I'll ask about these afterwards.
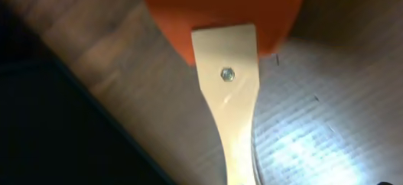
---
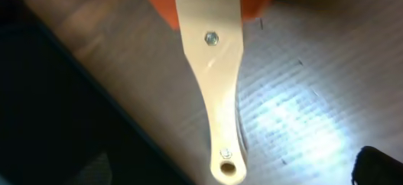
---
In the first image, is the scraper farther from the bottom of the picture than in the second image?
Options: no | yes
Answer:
no
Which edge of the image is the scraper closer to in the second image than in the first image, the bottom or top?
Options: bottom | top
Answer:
top
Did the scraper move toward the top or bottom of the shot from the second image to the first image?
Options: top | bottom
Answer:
bottom
